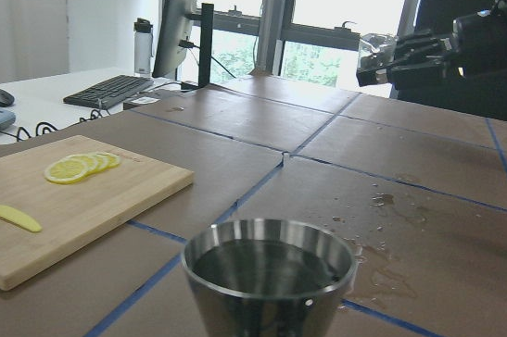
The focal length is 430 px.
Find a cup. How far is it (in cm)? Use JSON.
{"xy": [252, 303], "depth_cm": 14.8}
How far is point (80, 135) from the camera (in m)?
0.75
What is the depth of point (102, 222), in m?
0.50
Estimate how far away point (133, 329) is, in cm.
37.6
